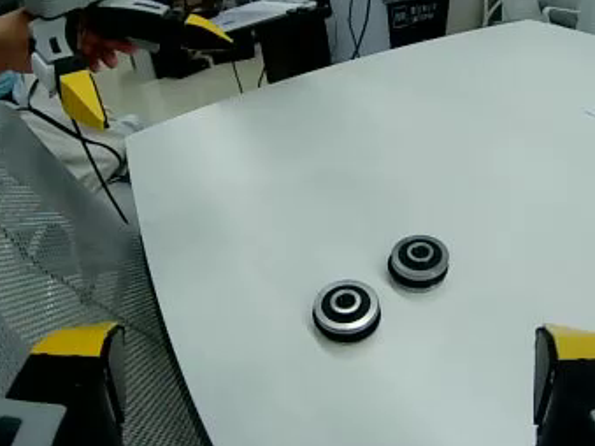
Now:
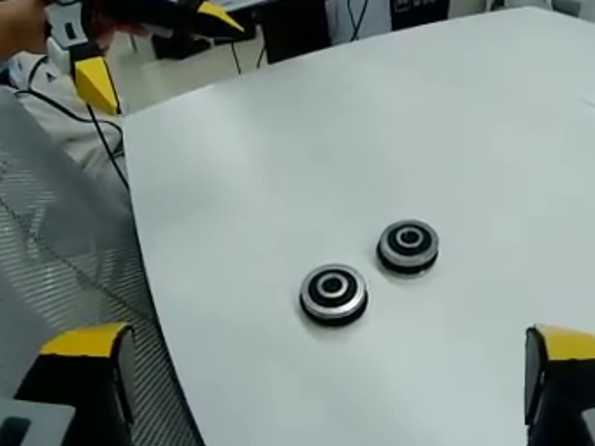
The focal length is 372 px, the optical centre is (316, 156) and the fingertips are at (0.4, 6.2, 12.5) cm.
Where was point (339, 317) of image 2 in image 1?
[353, 332]
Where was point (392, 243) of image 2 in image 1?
[403, 258]
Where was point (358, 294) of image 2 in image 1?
[372, 309]
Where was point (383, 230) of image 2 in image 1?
[393, 246]
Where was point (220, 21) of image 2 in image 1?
[207, 33]
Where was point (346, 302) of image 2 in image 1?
[360, 318]
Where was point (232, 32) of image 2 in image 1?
[221, 44]
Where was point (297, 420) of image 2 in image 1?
[310, 434]
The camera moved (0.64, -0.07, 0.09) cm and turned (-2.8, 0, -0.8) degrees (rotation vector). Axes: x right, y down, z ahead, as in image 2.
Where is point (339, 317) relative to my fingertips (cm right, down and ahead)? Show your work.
In image 1: (353, 332)
Lens distortion: too large to triangulate
Estimated depth ~ 21.2 cm
Right of the camera ~ 1.4 cm
Down from the camera ~ 9.8 cm
Offset = (right, down, depth) - fingertips = (1.4, 9.8, 21.2) - (0.4, 6.2, 12.5) = (1.0, 3.6, 8.7) cm
Between the fingers? no
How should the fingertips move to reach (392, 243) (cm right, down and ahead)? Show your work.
In image 1: (403, 258)
Lens distortion: small
Corrected for the turn = (403, 258) rotated by (2.8, 0, 0.8) degrees = (401, 240)
Parallax in x = 401 - 392 = 9 px, too small to triangulate
Estimated depth ~ 25.4 cm
Right of the camera ~ 5.4 cm
Down from the camera ~ 6.1 cm
Offset = (right, down, depth) - fingertips = (5.4, 6.1, 25.4) - (0.4, 6.2, 12.5) = (5.0, -0.1, 12.9) cm
Between the fingers? no
